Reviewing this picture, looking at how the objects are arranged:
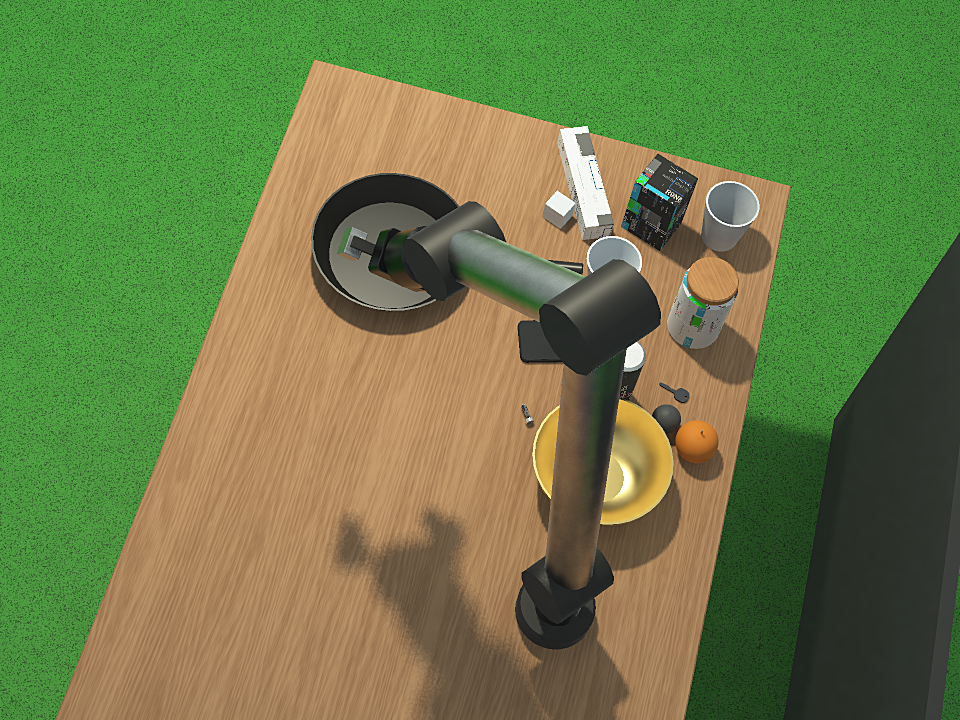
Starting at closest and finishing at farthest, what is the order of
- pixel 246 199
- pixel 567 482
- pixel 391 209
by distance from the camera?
pixel 567 482 → pixel 391 209 → pixel 246 199

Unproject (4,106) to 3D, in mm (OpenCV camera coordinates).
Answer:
(-994, -530, 3323)

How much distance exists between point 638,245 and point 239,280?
611mm

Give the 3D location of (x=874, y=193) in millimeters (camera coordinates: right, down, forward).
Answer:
(849, -358, 3419)

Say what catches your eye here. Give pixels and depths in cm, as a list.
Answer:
- box [659, 201]: 235.2 cm
- cup [728, 214]: 246.5 cm

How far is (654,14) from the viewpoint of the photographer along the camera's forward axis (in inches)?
141.44

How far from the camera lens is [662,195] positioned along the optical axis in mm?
2344

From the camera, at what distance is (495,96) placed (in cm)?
344.8

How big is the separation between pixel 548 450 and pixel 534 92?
1406 mm

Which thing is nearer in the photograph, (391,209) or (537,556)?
(537,556)

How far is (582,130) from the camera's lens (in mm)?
2494

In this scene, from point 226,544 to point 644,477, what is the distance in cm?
59.1

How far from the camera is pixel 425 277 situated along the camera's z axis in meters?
1.792

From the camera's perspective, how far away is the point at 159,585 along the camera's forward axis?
2135 millimetres

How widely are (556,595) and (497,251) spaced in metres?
0.520

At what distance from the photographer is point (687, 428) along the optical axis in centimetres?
225.7

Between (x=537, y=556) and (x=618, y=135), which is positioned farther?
(x=618, y=135)

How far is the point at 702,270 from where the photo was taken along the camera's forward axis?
7.443 feet
